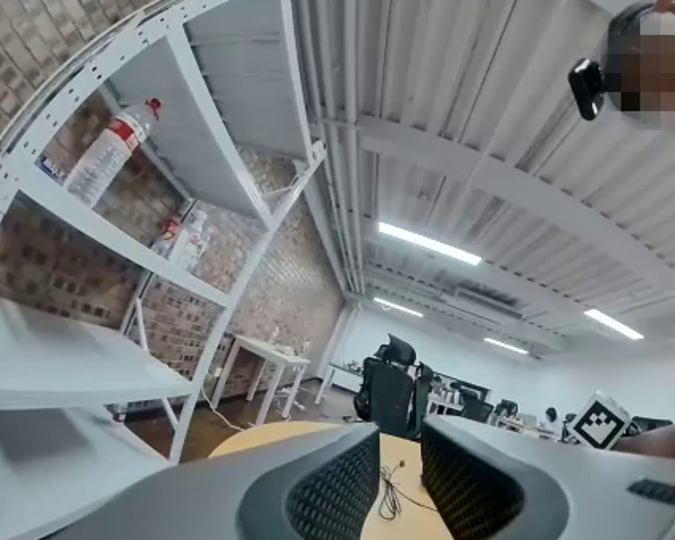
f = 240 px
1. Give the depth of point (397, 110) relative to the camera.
About 188.1 cm from the camera.
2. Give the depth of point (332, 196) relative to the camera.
About 266.9 cm from the camera.
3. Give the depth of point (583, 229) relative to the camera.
About 145.7 cm from the camera.
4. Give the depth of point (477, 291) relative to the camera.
About 398.6 cm from the camera.
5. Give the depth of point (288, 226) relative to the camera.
About 256.4 cm from the camera.
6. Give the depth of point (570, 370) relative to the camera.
About 290.6 cm from the camera.
